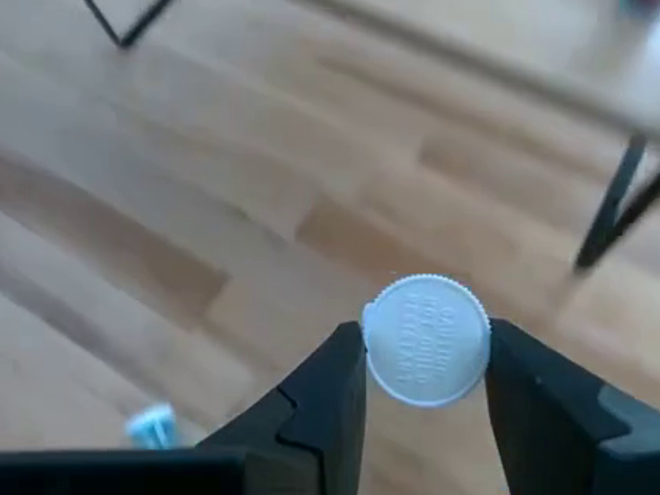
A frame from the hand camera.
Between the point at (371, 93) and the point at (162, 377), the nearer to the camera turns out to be the point at (162, 377).
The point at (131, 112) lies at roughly 41 cm from the camera.
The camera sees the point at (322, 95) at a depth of 40 cm.
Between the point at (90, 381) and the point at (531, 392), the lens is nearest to the point at (531, 392).
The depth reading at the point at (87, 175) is 40 cm.
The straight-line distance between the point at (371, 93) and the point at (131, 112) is 19 cm.
